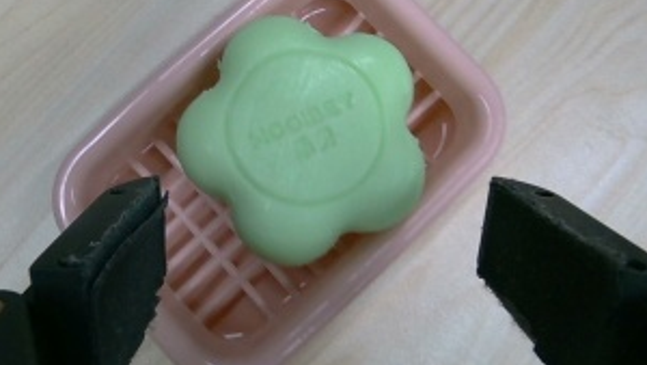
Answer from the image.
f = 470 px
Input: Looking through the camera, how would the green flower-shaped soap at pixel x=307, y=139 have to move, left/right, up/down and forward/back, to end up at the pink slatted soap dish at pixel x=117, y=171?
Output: left: 5.6 cm, down: 0.8 cm and forward: 2.9 cm
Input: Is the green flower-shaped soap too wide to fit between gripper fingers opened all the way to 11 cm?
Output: no
